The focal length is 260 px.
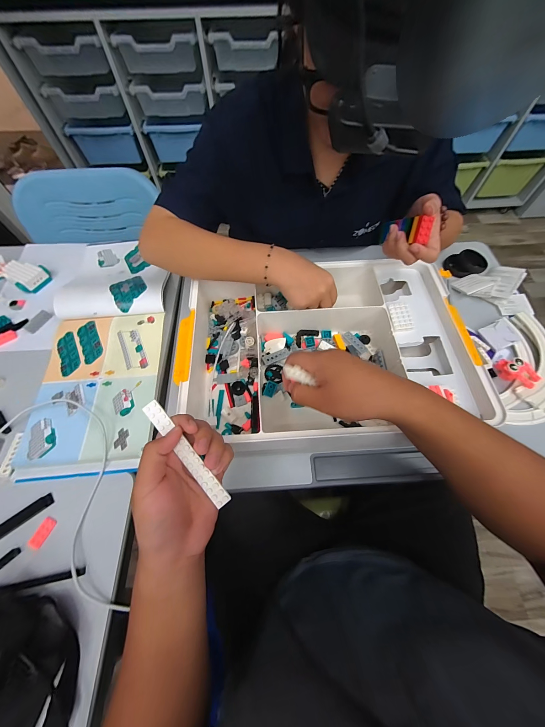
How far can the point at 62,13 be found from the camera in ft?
2.714

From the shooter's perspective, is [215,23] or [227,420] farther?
[215,23]

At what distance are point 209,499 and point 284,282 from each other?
290mm

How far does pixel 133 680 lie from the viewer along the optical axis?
22.7 centimetres

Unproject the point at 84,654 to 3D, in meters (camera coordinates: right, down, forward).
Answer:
(-0.207, 0.321, 0.286)

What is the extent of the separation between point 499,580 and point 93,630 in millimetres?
985

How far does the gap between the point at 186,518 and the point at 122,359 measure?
31.8cm

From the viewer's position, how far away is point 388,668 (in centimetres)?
21.8

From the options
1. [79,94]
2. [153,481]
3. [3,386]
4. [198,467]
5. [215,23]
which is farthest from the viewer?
[79,94]

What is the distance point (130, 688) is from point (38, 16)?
5.459ft

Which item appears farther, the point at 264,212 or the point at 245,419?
the point at 264,212

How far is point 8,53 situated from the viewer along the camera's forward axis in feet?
2.926

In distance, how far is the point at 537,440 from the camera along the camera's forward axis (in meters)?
0.502

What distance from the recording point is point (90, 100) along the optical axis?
1020 millimetres

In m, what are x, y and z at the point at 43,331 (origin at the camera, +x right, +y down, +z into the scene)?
(-0.431, -0.061, 0.488)

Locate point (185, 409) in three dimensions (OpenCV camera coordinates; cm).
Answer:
(-11.2, 6.0, 33.5)

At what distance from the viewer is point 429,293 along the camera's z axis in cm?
44.8

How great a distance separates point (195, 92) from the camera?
1017mm

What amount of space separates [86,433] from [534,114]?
194.4 cm

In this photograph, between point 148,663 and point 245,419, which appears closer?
point 148,663

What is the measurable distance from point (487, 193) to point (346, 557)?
6.176 ft

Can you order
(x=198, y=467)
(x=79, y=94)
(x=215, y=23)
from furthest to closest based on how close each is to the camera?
(x=79, y=94) → (x=215, y=23) → (x=198, y=467)

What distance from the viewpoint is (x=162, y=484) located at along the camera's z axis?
222mm
